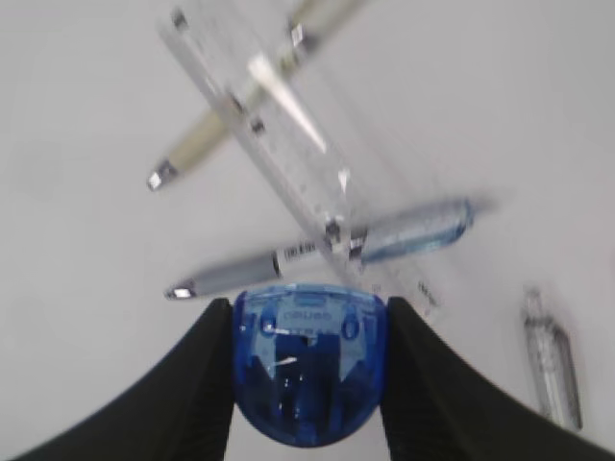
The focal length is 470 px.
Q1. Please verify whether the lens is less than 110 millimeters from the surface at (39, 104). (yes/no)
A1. no

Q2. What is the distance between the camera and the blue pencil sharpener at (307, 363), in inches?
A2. roughly 4.1 inches

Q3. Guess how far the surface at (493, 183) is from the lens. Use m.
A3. roughly 0.198 meters

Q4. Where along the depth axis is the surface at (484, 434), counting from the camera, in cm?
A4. roughly 6.4 centimeters

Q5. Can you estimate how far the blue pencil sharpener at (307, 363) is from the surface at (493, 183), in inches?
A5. roughly 5.1 inches

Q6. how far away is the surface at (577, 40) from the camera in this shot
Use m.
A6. roughly 0.184 meters

